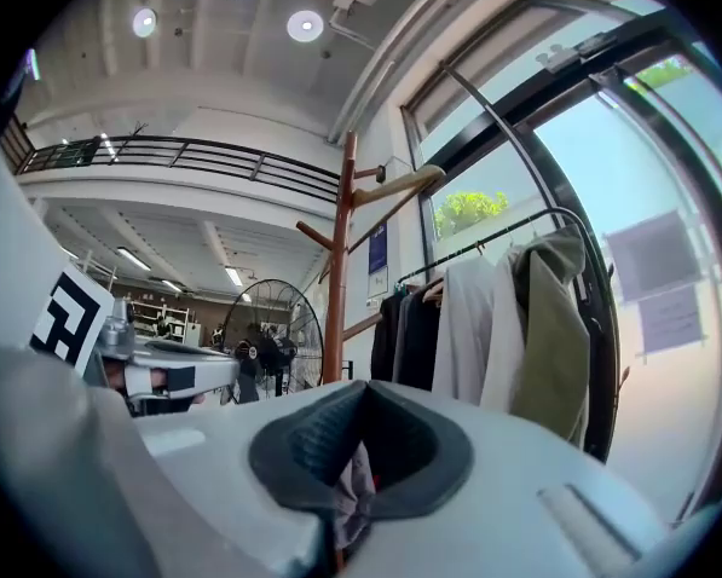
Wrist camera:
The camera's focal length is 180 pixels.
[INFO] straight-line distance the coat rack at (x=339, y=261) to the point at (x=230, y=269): 3.60 meters
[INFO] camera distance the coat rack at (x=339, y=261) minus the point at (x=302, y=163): -2.08 meters
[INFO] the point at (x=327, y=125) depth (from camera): 2.67 meters
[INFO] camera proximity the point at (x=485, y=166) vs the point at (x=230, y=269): the point at (x=485, y=166)
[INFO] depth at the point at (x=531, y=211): 0.73 meters
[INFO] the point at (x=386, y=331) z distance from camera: 0.82 meters
